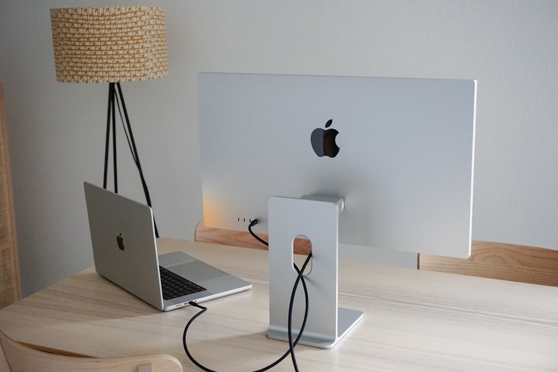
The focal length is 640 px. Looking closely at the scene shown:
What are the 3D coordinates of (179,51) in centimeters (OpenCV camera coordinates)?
(-44, -59, 282)

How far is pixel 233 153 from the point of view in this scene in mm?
1367

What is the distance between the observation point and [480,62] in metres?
2.33

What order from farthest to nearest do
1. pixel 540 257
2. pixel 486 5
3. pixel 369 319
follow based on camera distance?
pixel 486 5
pixel 540 257
pixel 369 319

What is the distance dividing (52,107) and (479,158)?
2.04 metres

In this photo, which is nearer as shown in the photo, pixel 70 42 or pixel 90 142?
pixel 70 42

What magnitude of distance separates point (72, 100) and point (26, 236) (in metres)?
0.83

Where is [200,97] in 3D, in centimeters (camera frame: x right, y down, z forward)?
(-17, -19, 136)

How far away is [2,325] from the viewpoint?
1371 millimetres

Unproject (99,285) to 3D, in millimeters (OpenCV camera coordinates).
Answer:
(-450, 248, 1593)

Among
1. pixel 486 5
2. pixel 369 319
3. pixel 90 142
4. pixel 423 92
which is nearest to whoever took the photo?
pixel 423 92

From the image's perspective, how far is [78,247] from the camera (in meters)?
3.29

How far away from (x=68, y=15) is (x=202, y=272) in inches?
48.6

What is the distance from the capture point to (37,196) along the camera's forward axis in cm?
330

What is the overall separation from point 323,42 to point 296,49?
123 mm

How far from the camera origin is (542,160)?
2311mm

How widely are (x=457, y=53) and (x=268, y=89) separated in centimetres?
131

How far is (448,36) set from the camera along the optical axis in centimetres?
236

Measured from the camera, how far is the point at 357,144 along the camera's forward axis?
4.02 feet

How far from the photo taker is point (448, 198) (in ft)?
3.85

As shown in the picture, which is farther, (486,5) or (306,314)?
(486,5)

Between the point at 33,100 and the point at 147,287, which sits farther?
the point at 33,100

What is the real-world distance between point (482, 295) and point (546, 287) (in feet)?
0.59
